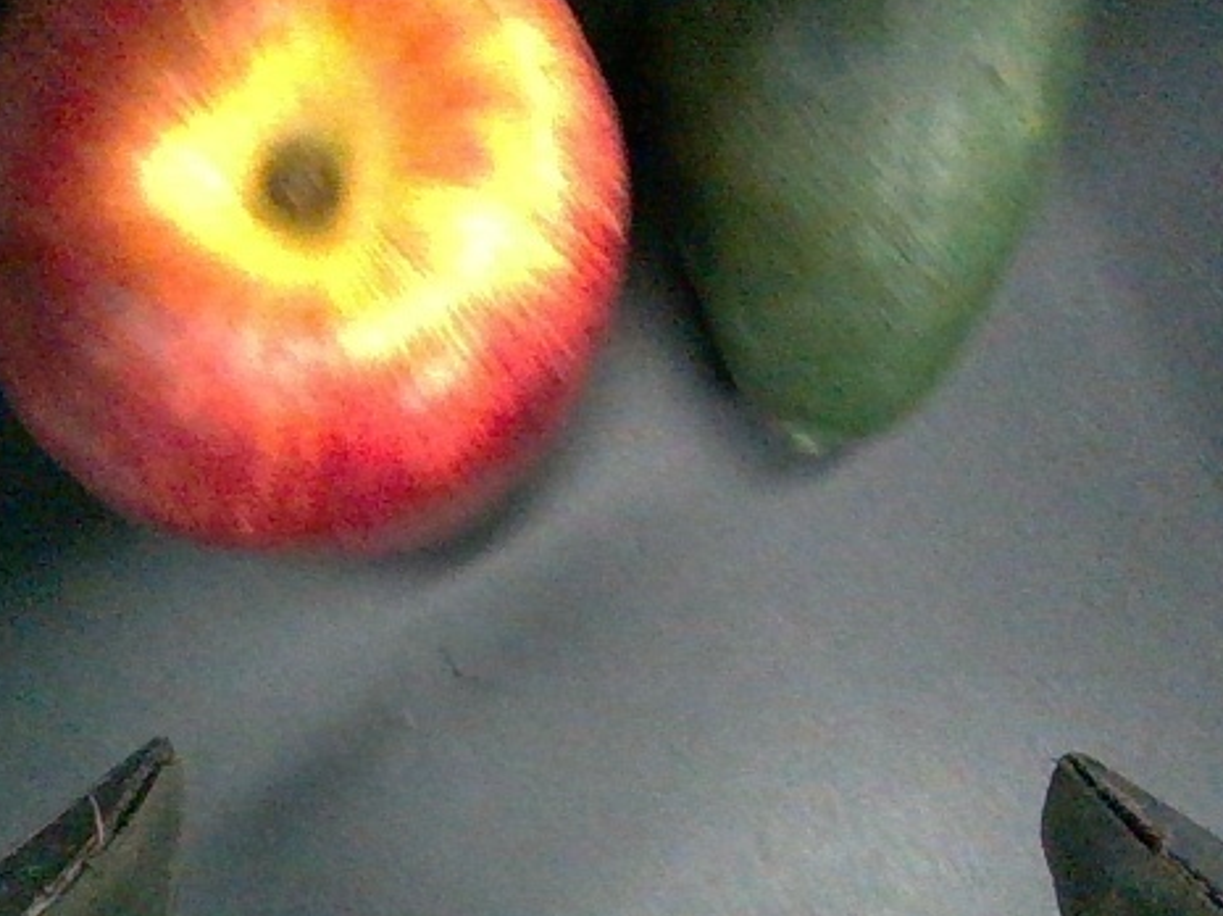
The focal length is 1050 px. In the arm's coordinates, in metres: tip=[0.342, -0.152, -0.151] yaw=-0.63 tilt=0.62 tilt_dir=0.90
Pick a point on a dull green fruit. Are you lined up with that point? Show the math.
Dull green fruit: pixel (866, 159)
Where the gripper would land if lowered vertically: (562, 736)
Error right in the picture ≈ 0.032 m
Error up in the picture ≈ 0.070 m
Picture right, in the arm's axes = (cos(yaw), sin(yaw)) = (cos(-0.63), sin(-0.63)) = (0.808, -0.589)
Picture up, in the arm's axes = (-sin(yaw), cos(yaw)) = (0.589, 0.808)
Move = error right × picture right + error up × picture up = 0.032 × (0.808, -0.589) + 0.070 × (0.589, 0.808) = (0.067, 0.038) m
Goal = tip + move = (0.342, -0.152) + (0.067, 0.038) = (0.409, -0.114) m
Distance to move = √(0.067² + 0.038²) = 0.077 m
Lined up (within 0.02 m)? 0.077 ≥ 0.02, so no
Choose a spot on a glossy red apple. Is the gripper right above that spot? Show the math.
Glossy red apple: pixel (285, 219)
Where the gripper would land if lowered vertically: (562, 736)
Error right in the picture ≈ -0.032 m
Error up in the picture ≈ 0.054 m
Picture right, in the arm's axes = (cos(yaw), sin(yaw)) = (cos(-0.63), sin(-0.63)) = (0.808, -0.589)
Picture up, in the arm's axes = (-sin(yaw), cos(yaw)) = (0.589, 0.808)
Move = error right × picture right + error up × picture up = -0.032 × (0.808, -0.589) + 0.054 × (0.589, 0.808) = (0.006, 0.062) m
Goal = tip + move = (0.342, -0.152) + (0.006, 0.062) = (0.348, -0.090) m
Distance to move = √(0.006² + 0.062²) = 0.062 m
Lined up (within 0.02 m)? 0.062 ≥ 0.02, so no
